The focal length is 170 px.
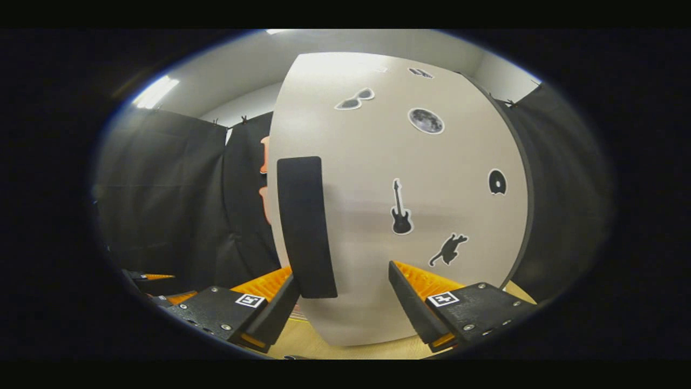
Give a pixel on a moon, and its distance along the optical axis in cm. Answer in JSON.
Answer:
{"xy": [426, 120], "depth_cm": 14.5}

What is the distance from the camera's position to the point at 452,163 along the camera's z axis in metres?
0.147

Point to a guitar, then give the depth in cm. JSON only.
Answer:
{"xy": [400, 210], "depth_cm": 15.0}

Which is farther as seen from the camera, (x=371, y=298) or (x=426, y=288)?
(x=371, y=298)

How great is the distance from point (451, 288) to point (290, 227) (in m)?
0.128

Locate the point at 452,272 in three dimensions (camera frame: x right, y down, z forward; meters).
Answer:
(0.132, 0.091, 0.152)

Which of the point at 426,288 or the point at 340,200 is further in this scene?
the point at 340,200

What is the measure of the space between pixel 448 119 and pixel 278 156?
0.694 ft

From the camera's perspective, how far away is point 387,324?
156 mm

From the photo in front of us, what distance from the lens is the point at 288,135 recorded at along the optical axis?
14.5 centimetres

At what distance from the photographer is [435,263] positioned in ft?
0.497

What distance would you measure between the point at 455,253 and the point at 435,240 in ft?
0.138

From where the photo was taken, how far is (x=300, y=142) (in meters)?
0.146

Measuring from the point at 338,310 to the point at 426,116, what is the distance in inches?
11.07

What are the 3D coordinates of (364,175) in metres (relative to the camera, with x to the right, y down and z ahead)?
(0.017, -0.034, 0.148)

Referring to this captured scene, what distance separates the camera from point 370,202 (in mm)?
149

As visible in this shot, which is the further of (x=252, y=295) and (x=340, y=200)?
(x=340, y=200)

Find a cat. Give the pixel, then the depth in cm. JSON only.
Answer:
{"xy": [448, 249], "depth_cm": 15.1}

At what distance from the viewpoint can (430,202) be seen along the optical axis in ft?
0.489

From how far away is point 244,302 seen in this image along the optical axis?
0.201 ft
